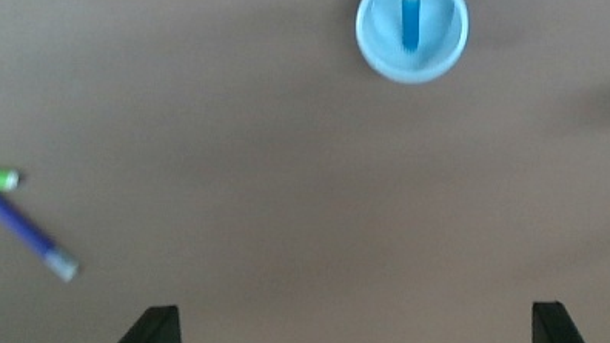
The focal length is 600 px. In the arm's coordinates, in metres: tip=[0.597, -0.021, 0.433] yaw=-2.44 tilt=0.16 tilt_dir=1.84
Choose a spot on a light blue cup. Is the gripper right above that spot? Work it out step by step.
Light blue cup: at (384, 59)
Where the gripper would land: (411, 44)
Offset right in the picture ≈ -0.020 m
Offset up in the picture ≈ -0.002 m
Picture right, in the arm's axes = (cos(yaw), sin(yaw)) = (cos(-2.44), sin(-2.44)) = (-0.764, -0.645)
Picture up, in the arm's axes = (-sin(yaw), cos(yaw)) = (0.645, -0.764)
Move = offset right × picture right + offset up × picture up = -0.020 × (-0.764, -0.645) + (-0.002) × (0.645, -0.764) = (0.014, 0.014) m
New position = tip + move = (0.597, -0.021) + (0.014, 0.014) = (0.611, -0.007) m
Distance to move = √(0.014² + 0.014²) = 0.01980 m
Lined up (within 0.02 m)? 0.01980 < 0.02, so yes
